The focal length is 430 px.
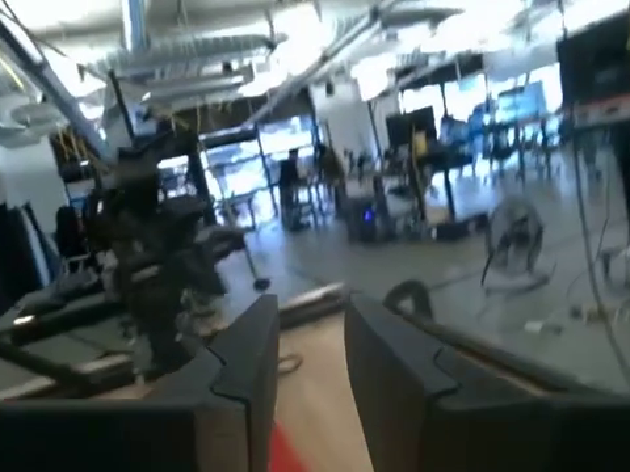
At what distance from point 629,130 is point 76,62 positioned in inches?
171.82

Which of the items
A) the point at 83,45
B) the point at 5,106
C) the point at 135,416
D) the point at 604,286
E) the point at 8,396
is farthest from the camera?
the point at 5,106

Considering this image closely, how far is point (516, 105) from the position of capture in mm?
4064

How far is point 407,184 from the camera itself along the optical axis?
456.1 centimetres

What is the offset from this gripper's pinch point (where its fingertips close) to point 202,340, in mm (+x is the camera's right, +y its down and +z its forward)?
(-200, 166, 630)

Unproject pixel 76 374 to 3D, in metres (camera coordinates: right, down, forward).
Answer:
(-0.386, 0.225, 0.650)

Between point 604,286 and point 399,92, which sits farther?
point 399,92

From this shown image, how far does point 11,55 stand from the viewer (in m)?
3.073

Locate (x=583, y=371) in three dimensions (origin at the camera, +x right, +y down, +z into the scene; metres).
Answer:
(1.141, 0.582, 1.924)

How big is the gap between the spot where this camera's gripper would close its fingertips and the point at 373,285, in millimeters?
3634

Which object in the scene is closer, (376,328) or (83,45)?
(376,328)

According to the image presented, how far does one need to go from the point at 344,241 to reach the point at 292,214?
71.8 centimetres

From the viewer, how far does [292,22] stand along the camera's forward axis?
4.300 meters

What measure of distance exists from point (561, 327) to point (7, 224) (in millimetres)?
4363

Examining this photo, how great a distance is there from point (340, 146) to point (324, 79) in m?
0.788

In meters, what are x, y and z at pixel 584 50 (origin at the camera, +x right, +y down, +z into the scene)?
(1.868, -1.294, 3.151)

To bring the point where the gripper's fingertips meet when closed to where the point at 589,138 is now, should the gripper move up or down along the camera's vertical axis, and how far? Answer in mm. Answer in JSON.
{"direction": "up", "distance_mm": 734}

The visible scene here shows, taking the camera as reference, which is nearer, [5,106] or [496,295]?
[496,295]

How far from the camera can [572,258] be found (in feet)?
10.848

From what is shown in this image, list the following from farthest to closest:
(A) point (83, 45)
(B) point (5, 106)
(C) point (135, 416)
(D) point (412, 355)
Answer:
(B) point (5, 106) > (A) point (83, 45) > (D) point (412, 355) > (C) point (135, 416)

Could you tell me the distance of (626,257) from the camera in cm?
284.7

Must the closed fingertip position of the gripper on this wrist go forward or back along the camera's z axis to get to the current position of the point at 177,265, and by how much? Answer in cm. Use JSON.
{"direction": "forward", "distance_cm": 43.5}

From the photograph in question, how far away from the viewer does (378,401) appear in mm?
83

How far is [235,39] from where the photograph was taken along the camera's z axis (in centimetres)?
430.5

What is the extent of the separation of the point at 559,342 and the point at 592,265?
1.202 m

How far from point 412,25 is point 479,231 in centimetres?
218.0

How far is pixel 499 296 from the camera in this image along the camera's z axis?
291.9cm
